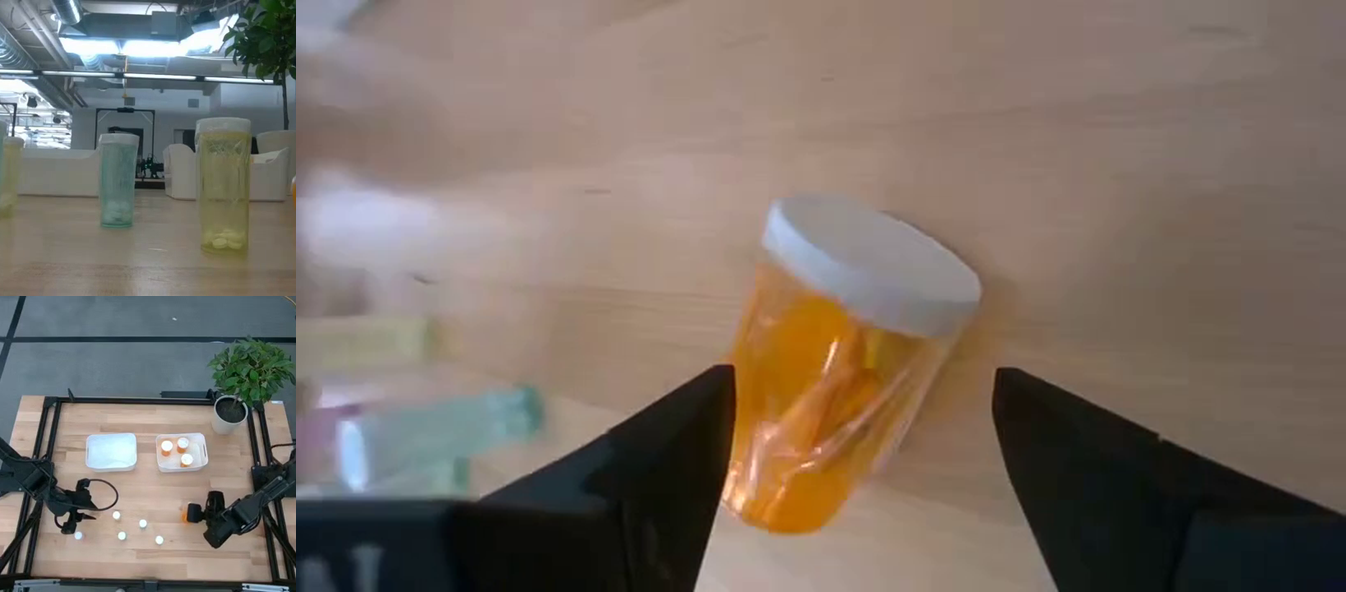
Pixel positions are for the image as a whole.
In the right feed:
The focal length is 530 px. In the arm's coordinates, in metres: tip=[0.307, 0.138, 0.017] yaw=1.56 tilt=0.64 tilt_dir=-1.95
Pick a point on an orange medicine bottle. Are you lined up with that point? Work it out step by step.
Orange medicine bottle: at (846, 387)
Where the gripper would land if lowered straight down: (878, 382)
Offset right in the picture ≈ -0.006 m
Offset up in the picture ≈ -0.001 m
Picture right, in the arm's axes = (cos(yaw), sin(yaw)) = (cos(1.56), sin(1.56)) = (0.011, 1.000)
Picture up, in the arm's axes = (-sin(yaw), cos(yaw)) = (-1.000, 0.011)
Move = offset right × picture right + offset up × picture up = -0.006 × (0.011, 1.000) + (-0.001) × (-1.000, 0.011) = (0.001, -0.006) m
Goal = tip + move = (0.307, 0.138) + (0.001, -0.006) = (0.308, 0.132) m
Length of the move = √(0.001² + (-0.006)²) = 0.006 m
Lined up (within 0.02 m)? 0.006 < 0.02, so yes
